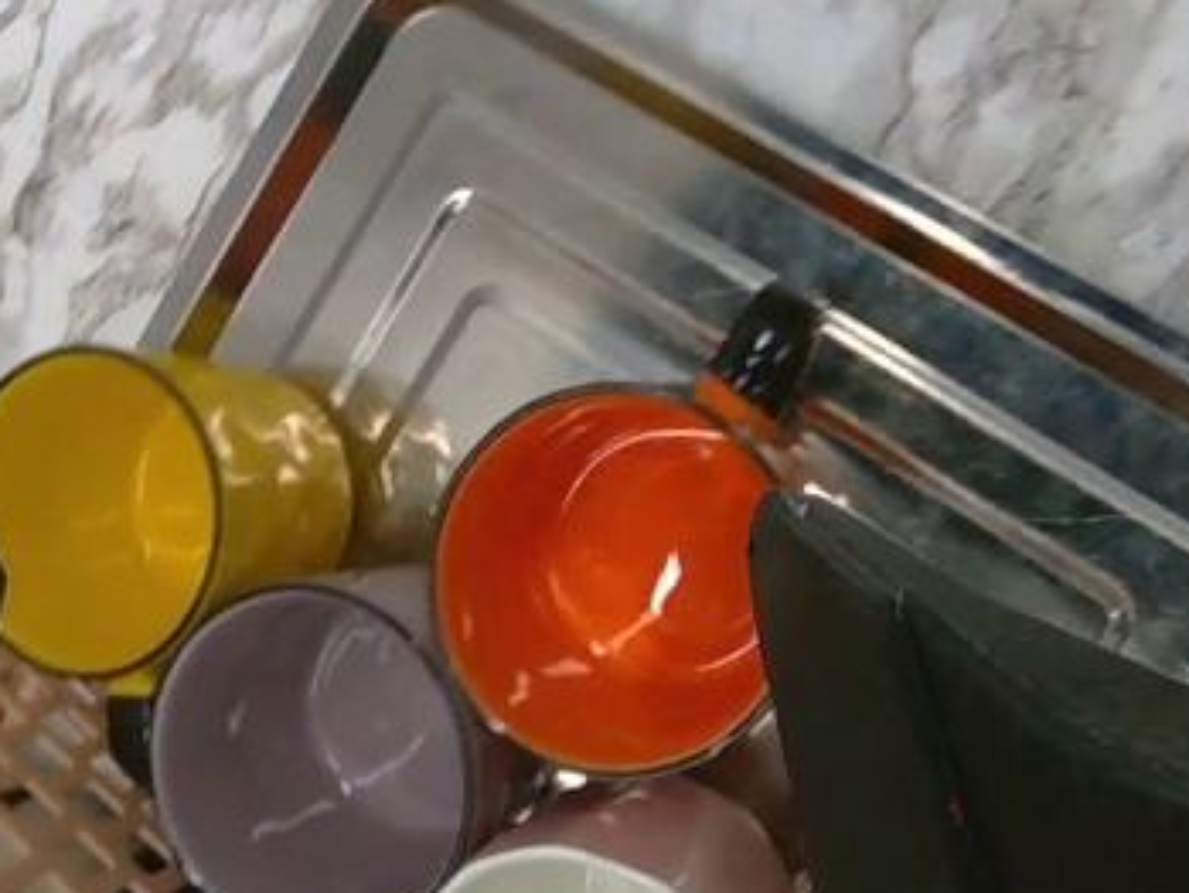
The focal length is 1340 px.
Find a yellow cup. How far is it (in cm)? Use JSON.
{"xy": [144, 492], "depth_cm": 43.1}
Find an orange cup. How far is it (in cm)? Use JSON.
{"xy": [601, 512], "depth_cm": 37.5}
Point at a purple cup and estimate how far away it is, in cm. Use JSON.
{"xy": [328, 775], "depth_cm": 40.0}
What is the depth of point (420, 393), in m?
0.411
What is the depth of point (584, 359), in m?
0.394
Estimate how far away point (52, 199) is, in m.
0.467
